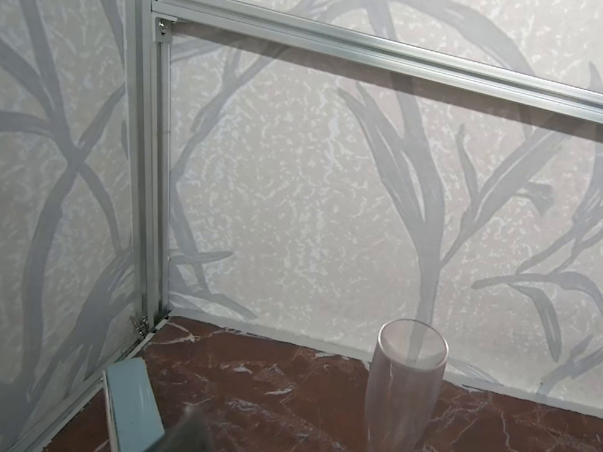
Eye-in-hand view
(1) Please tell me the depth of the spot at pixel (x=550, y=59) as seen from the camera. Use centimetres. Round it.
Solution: Maybe 41 cm.
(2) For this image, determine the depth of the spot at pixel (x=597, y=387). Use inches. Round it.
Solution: Estimated at 21 in.
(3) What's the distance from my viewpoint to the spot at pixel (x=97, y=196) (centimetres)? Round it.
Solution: Estimated at 55 cm.
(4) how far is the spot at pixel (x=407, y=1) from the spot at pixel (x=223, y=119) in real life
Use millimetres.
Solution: About 267 mm apart.
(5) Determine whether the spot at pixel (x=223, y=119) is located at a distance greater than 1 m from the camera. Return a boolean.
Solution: false
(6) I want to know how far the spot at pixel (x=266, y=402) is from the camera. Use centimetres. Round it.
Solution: It's roughly 52 cm from the lens.
